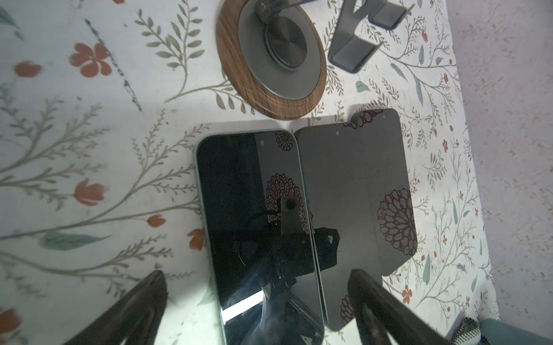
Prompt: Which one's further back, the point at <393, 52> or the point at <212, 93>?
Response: point at <393, 52>

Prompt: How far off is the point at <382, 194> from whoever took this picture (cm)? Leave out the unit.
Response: 18.4

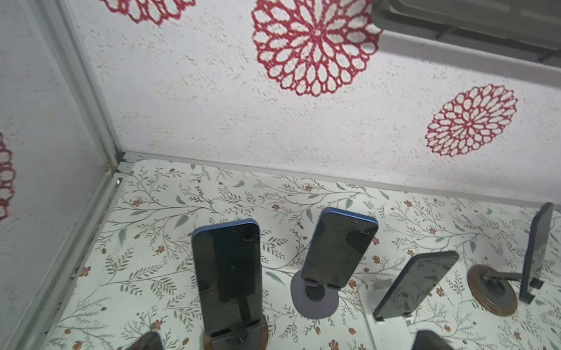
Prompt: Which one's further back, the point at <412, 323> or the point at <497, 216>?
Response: point at <497, 216>

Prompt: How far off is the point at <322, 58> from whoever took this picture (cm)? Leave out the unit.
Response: 46.2

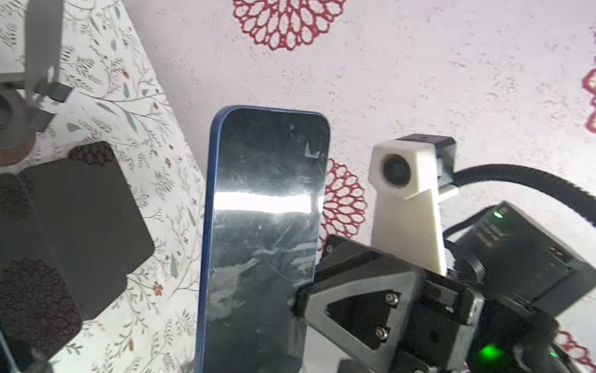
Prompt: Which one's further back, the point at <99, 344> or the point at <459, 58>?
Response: point at <459, 58>

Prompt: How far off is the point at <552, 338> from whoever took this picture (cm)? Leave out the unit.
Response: 29.9

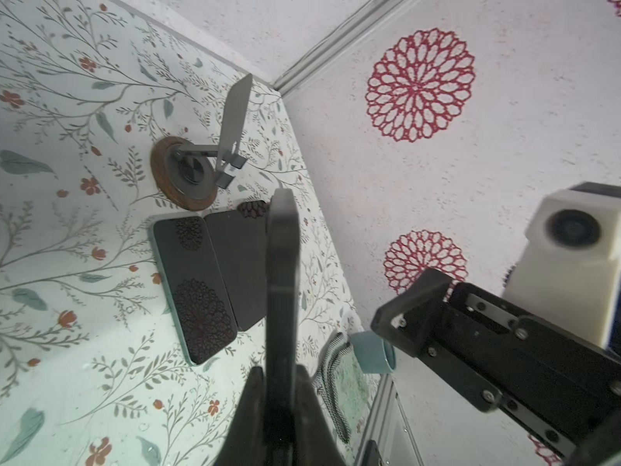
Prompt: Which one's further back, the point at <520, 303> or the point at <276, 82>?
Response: point at <276, 82>

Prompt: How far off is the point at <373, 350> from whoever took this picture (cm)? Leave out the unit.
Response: 52.4

